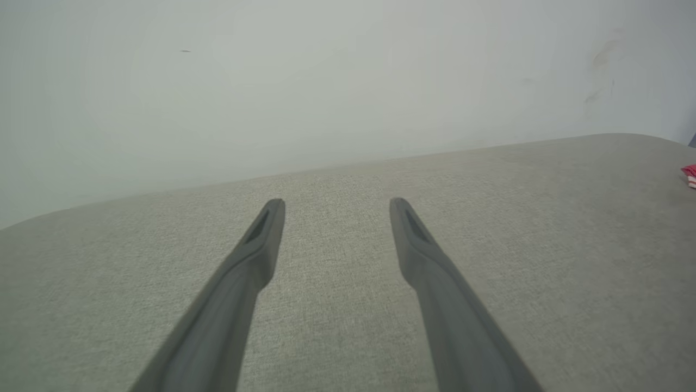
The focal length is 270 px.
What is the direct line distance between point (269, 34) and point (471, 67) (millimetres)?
Approximately 384 millimetres.
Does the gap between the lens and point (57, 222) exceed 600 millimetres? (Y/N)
N
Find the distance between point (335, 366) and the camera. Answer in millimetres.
I'd say 153 millimetres.
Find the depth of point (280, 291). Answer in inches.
Estimated at 7.8 inches.
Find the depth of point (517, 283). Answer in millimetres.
About 194 millimetres from the camera.
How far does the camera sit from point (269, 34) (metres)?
0.429 metres from the camera.
